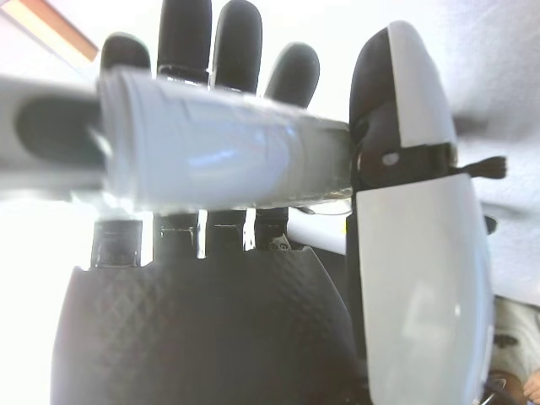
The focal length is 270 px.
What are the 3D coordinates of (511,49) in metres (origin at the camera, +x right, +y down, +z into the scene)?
(0.109, -0.076, 0.113)

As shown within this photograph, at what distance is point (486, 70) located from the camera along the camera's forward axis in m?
0.127

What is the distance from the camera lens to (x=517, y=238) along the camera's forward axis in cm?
27.1

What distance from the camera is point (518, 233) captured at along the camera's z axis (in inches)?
10.27

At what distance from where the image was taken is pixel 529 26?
102 millimetres

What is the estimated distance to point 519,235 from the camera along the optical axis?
0.866ft

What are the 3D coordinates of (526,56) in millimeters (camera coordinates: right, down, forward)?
(117, -73, 113)

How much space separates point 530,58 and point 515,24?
0.80 inches

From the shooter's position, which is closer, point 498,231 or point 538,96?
point 538,96

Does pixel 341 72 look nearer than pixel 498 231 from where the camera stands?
Yes

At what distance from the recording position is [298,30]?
0.487 ft

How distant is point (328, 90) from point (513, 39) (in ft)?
0.328

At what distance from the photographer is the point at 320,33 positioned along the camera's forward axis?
0.474 feet

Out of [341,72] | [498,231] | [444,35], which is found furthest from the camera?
[498,231]

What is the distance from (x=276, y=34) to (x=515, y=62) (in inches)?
4.88

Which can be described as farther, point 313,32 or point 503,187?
point 503,187

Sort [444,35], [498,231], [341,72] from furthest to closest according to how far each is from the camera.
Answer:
[498,231], [341,72], [444,35]

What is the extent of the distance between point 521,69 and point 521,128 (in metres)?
0.044

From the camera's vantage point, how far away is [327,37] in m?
0.146

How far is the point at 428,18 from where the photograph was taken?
0.116 m

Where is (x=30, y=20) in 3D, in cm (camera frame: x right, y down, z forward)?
(-19.5, -16.0, 20.0)

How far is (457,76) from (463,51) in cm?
1.5
